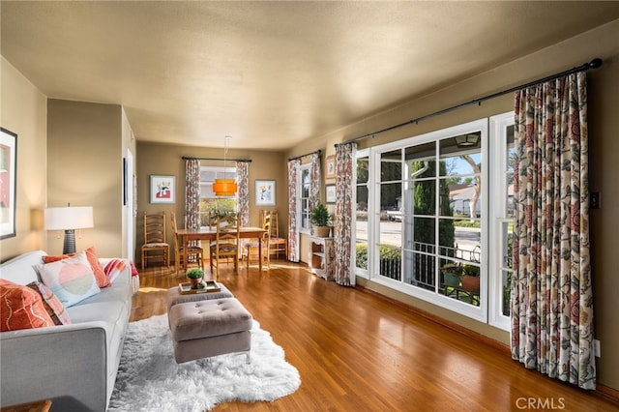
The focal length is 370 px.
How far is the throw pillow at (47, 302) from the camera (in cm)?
238.3
